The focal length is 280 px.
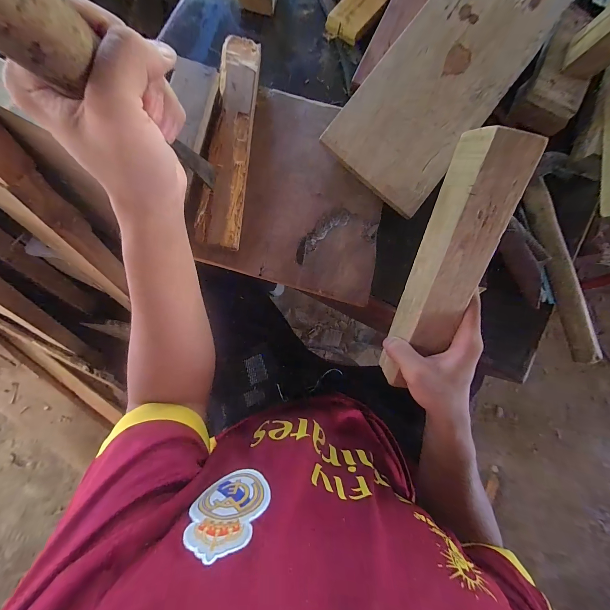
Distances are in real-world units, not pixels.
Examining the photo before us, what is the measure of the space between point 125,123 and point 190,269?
0.130 metres

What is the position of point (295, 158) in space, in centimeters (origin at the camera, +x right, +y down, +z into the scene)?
(-1.2, -17.9, 34.3)

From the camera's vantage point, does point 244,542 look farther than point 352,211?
No

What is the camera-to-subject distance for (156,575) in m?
0.159

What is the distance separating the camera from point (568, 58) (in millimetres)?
350

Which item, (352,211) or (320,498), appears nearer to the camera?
(320,498)

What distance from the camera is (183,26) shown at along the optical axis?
353mm

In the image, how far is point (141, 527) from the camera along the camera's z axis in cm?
18.3

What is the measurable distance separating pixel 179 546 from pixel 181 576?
0.060ft

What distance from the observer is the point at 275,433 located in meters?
0.303

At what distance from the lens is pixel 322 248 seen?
0.331 meters

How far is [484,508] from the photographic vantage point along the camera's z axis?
0.320 metres

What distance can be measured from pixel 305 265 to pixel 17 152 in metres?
0.299

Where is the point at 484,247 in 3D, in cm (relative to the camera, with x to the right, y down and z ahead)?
(15.6, -5.0, 24.5)

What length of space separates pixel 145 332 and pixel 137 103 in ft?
0.577

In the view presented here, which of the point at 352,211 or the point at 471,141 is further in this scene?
the point at 352,211

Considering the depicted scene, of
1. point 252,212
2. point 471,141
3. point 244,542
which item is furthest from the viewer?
point 252,212

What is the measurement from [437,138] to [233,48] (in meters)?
0.252

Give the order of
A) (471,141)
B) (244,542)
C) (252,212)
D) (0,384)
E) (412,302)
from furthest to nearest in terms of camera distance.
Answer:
1. (0,384)
2. (252,212)
3. (412,302)
4. (471,141)
5. (244,542)

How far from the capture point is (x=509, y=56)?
338 mm

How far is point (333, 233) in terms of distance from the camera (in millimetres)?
334

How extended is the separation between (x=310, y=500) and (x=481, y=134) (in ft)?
1.062

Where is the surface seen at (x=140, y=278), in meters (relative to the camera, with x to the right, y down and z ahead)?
(-0.125, -0.020, 0.214)
